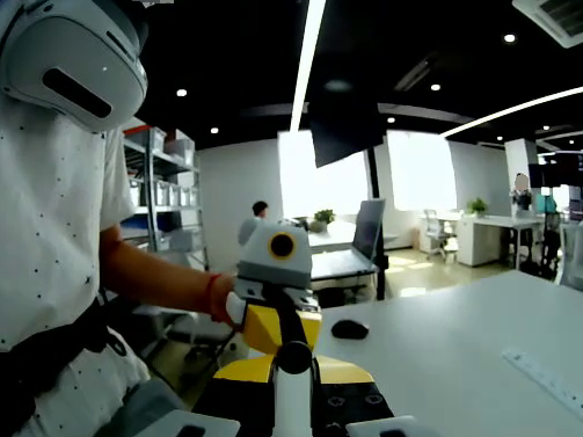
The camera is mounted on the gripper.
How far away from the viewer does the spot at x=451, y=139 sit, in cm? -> 476.5
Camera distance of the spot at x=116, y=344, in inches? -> 8.4
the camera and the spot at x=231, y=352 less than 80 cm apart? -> No
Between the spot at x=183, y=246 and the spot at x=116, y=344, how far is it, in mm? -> 2713
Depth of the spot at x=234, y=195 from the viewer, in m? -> 4.677
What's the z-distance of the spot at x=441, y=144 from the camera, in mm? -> 4773
